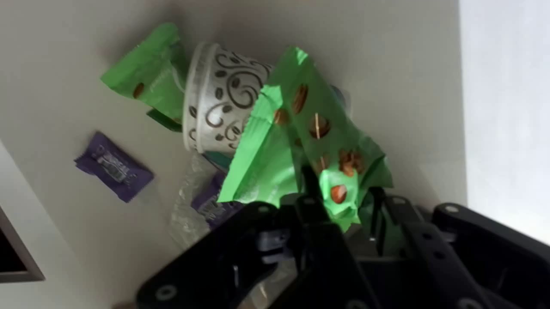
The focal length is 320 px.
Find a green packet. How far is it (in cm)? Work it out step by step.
Position in the image: (300, 132)
Endpoints: (248, 121), (390, 175)
Apparent span = sqrt((390 - 248)^2 + (175 - 121)^2) = 152 px
Real span: about 7.7 cm
Distance from the camera = focal length * real span / apparent span = 320 * 7.7 / 152 = 16.2 cm
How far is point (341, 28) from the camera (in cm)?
26.8
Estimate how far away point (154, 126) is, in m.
0.33
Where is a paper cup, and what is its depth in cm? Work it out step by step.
Position in the image: (235, 76)
Endpoints: (198, 151), (238, 54)
Apparent span = sqrt((238 - 198)^2 + (151 - 54)^2) = 105 px
Real span: about 8.0 cm
Distance from the camera = focal length * real span / apparent span = 320 * 8.0 / 105 = 24.4 cm
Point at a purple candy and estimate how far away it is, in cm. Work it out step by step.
Position in the image: (105, 162)
Endpoints: (86, 148), (141, 189)
Apparent span = sqrt((141 - 86)^2 + (189 - 148)^2) = 69 px
Real span: about 7.2 cm
Distance from the camera = focal length * real span / apparent span = 320 * 7.2 / 69 = 33.4 cm
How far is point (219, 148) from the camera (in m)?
0.24
